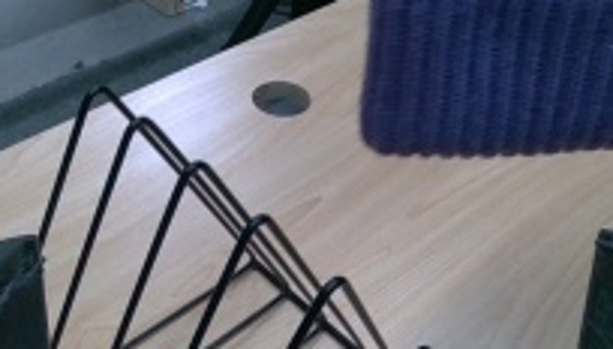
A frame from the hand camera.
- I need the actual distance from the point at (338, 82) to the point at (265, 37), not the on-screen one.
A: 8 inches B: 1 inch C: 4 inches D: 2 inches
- C: 4 inches
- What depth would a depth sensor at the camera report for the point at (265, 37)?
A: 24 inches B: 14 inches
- A: 24 inches
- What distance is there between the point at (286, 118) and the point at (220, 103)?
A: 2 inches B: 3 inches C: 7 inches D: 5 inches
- A: 2 inches
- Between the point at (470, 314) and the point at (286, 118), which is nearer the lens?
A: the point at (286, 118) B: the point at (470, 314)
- B: the point at (470, 314)
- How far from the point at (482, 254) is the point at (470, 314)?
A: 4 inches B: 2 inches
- B: 2 inches
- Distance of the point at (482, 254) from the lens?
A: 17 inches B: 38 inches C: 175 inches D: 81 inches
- A: 17 inches
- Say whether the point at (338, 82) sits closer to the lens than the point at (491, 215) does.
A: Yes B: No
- B: No
